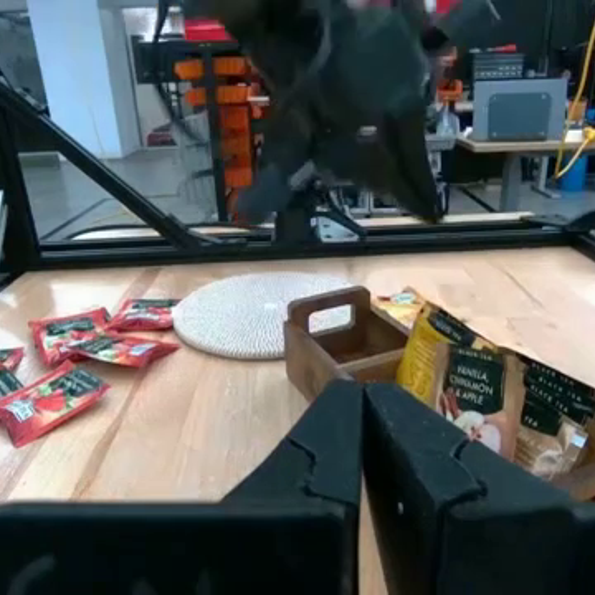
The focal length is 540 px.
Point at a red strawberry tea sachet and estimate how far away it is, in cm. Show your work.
Pixel: (144, 314)
Edges: (114, 314), (171, 314)
Span in pixels = 171 − 114 = 57 px
Physical span ≈ 5.9 cm
Depth = focal length × physical span / span in pixels = 540 × 5.9 / 57 = 55.9 cm
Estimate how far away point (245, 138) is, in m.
2.693
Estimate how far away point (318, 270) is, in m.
0.672
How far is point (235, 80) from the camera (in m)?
2.617
